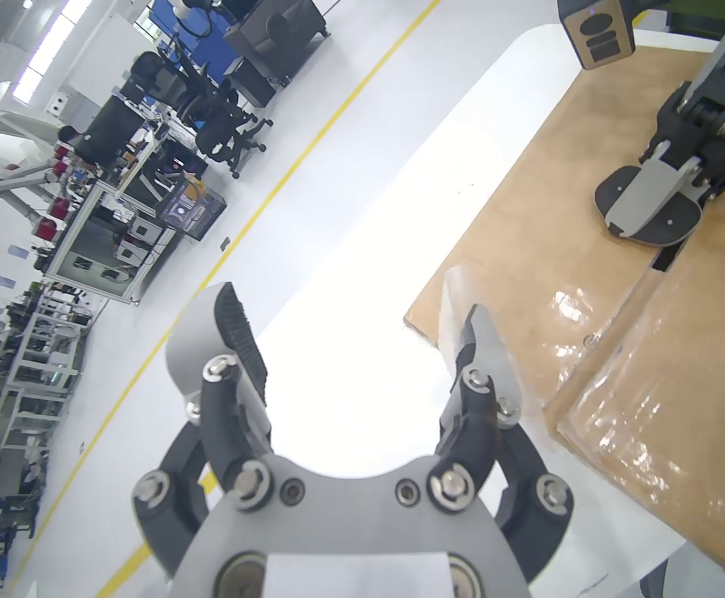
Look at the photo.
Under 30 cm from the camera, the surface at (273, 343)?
No.
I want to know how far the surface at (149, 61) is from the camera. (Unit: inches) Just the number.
90.8
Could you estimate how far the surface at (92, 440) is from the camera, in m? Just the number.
2.486
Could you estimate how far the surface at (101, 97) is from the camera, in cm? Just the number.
393.8
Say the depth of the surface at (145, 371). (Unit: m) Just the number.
2.299
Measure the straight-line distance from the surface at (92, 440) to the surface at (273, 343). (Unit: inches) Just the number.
131.9
